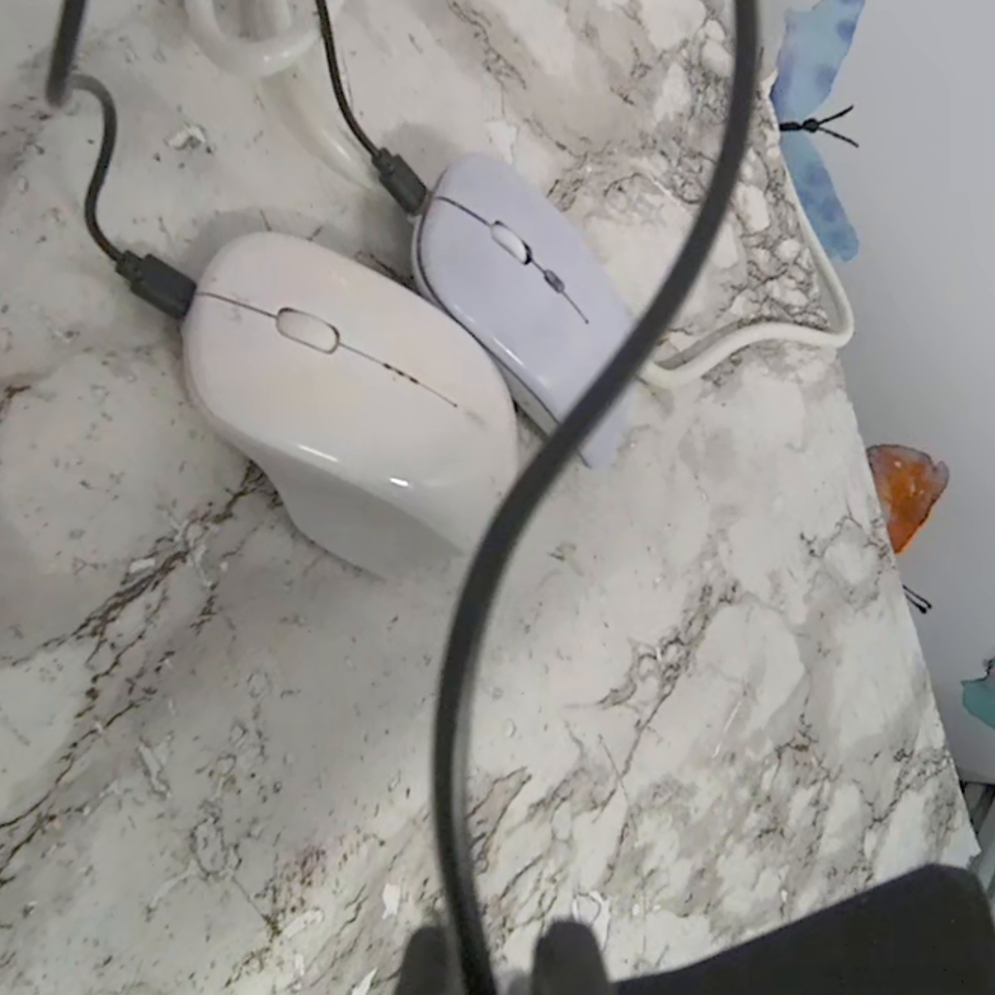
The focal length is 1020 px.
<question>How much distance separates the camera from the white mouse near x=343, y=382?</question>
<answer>10.0 inches</answer>
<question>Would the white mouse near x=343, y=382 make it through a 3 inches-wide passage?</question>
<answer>Yes</answer>
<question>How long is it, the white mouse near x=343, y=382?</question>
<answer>3.8 inches</answer>
